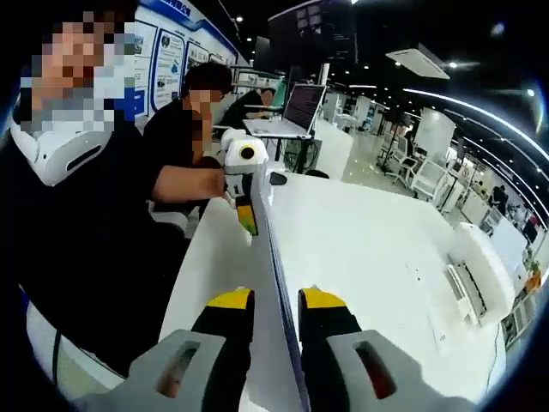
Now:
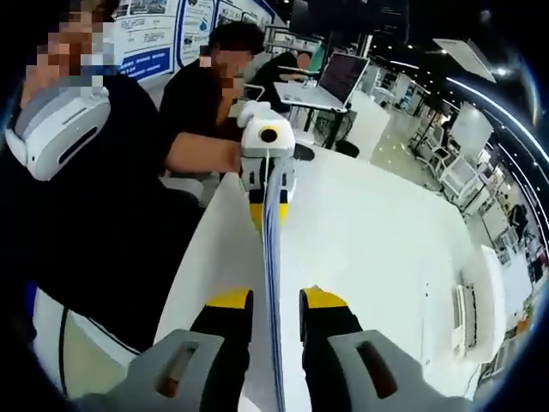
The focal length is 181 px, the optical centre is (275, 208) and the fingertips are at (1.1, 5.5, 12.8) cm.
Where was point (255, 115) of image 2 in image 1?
[234, 139]
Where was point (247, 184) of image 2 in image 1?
[233, 194]
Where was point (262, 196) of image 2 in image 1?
[248, 202]
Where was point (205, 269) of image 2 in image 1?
[202, 281]
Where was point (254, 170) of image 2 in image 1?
[237, 183]
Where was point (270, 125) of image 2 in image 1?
[248, 144]
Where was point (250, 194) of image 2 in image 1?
[236, 202]
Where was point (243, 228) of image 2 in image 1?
[234, 245]
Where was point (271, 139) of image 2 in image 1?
[249, 156]
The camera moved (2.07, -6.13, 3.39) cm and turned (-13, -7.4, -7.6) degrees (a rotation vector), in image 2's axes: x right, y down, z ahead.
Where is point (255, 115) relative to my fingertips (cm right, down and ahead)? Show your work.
Same point in image 1: (234, 139)
Lens distortion: small
With the camera's turn undone = (234, 139) rotated by (13, 7.4, 7.6) degrees = (268, 84)
Shift in y = 84 - 115 = -31 px
Pixels from centre = 84 - 208 = -124 px
Depth = (focal length * move down - pixels from centre * move ahead) / shift = (181 * (-6.13) - (-124) * 3.39) / (-31) = (-1109.53 - (-420.36)) / (-31) = -689.17 / (-31) = 22.2 cm
Right of the camera: about -2.7 cm
Down from the camera: about -12.6 cm
Offset = (right, down, depth) - fingertips = (-2.7, -12.6, 22.2) - (1.1, 5.5, 12.8) = (-3.8, -18.1, 9.4) cm
If I closed now, would that point be between the fingertips? no
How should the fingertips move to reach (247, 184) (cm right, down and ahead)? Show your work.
Same point in image 1: (233, 194)
Lens distortion: small
With the camera's turn undone = (233, 194) rotated by (13, 7.4, 7.6) degrees = (261, 148)
Shift in y = 148 - 184 = -36 px
Pixels from centre = 148 - 208 = -60 px
Depth = (focal length * move down - pixels from centre * move ahead) / shift = (181 * (-6.13) - (-60) * 3.39) / (-36) = (-1109.53 - (-203.4)) / (-36) = -906.13 / (-36) = 25.2 cm
Right of the camera = (x - centre x) * depth / focal length = (247 - 275) * 25.2 / 181 = -3.9 cm
Down from the camera = (y - centre y) * depth / focal length = (184 - 208) * 25.2 / 181 = -3.3 cm
Offset = (right, down, depth) - fingertips = (-3.9, -3.3, 25.2) - (1.1, 5.5, 12.8) = (-5.0, -8.8, 12.4) cm
If I closed now, would that point be between the fingertips? no
